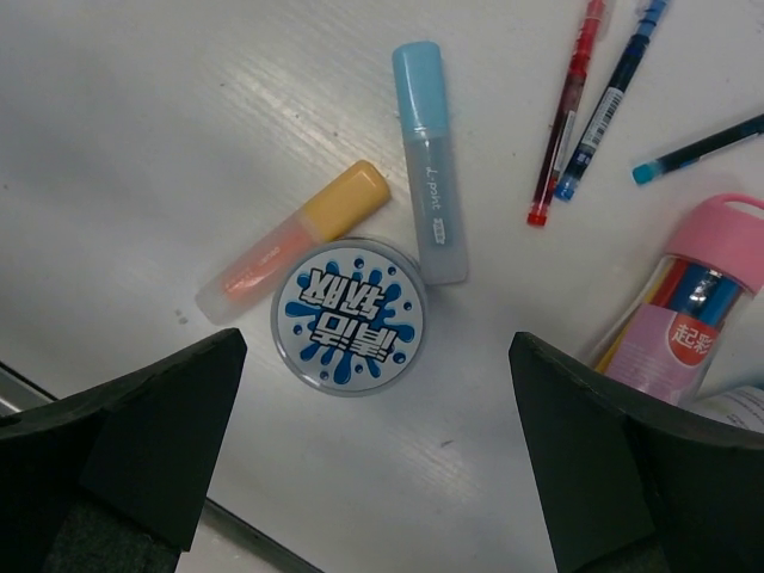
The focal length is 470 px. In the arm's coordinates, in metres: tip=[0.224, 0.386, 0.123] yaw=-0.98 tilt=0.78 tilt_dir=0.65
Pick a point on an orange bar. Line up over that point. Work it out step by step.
Orange bar: pixel (293, 242)
Going straight down, the gripper lands at: (383, 323)
Offset right in the picture ≈ -0.051 m
Offset up in the picture ≈ 0.032 m
Picture right, in the arm's axes = (cos(yaw), sin(yaw)) = (cos(-0.98), sin(-0.98)) = (0.557, -0.830)
Picture up, in the arm's axes = (-sin(yaw), cos(yaw)) = (0.830, 0.557)
Move = offset right × picture right + offset up × picture up = -0.051 × (0.557, -0.830) + 0.032 × (0.830, 0.557) = (-0.002, 0.060) m
New position = tip + move = (0.224, 0.386) + (-0.002, 0.060) = (0.222, 0.446) m
Distance to move = √((-0.002)² + 0.060²) = 0.060 m
Lined up before moving (within 0.02 m)? 0.060 ≥ 0.02, so no
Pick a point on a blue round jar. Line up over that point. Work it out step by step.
Blue round jar: pixel (347, 316)
Going straight down, the gripper lands at: (383, 323)
Offset right in the picture ≈ -0.014 m
Offset up in the picture ≈ 0.002 m
Picture right, in the arm's axes = (cos(yaw), sin(yaw)) = (cos(-0.98), sin(-0.98)) = (0.557, -0.830)
Picture up, in the arm's axes = (-sin(yaw), cos(yaw)) = (0.830, 0.557)
Move = offset right × picture right + offset up × picture up = -0.014 × (0.557, -0.830) + 0.002 × (0.830, 0.557) = (-0.006, 0.013) m
New position = tip + move = (0.224, 0.386) + (-0.006, 0.013) = (0.218, 0.399) m
Distance to move = √((-0.006)² + 0.013²) = 0.014 m
Lined up before moving (within 0.02 m)? 0.014 < 0.02, so yes
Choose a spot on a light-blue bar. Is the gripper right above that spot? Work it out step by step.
Light-blue bar: pixel (430, 161)
Going straight down, the gripper lands at: (383, 323)
Offset right in the picture ≈ 0.019 m
Offset up in the picture ≈ 0.071 m
Picture right, in the arm's axes = (cos(yaw), sin(yaw)) = (cos(-0.98), sin(-0.98)) = (0.557, -0.830)
Picture up, in the arm's axes = (-sin(yaw), cos(yaw)) = (0.830, 0.557)
Move = offset right × picture right + offset up × picture up = 0.019 × (0.557, -0.830) + 0.071 × (0.830, 0.557) = (0.070, 0.024) m
New position = tip + move = (0.224, 0.386) + (0.070, 0.024) = (0.294, 0.410) m
Distance to move = √(0.070² + 0.024²) = 0.074 m
Lined up (within 0.02 m)? 0.074 ≥ 0.02, so no
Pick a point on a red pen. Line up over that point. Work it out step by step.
Red pen: pixel (567, 114)
Going straight down, the gripper lands at: (383, 323)
Offset right in the picture ≈ 0.087 m
Offset up in the picture ≈ 0.095 m
Picture right, in the arm's axes = (cos(yaw), sin(yaw)) = (cos(-0.98), sin(-0.98)) = (0.557, -0.830)
Picture up, in the arm's axes = (-sin(yaw), cos(yaw)) = (0.830, 0.557)
Move = offset right × picture right + offset up × picture up = 0.087 × (0.557, -0.830) + 0.095 × (0.830, 0.557) = (0.127, -0.019) m
New position = tip + move = (0.224, 0.386) + (0.127, -0.019) = (0.351, 0.367) m
Distance to move = √(0.127² + (-0.019)²) = 0.128 m
Lined up before moving (within 0.02 m)? 0.128 ≥ 0.02, so no
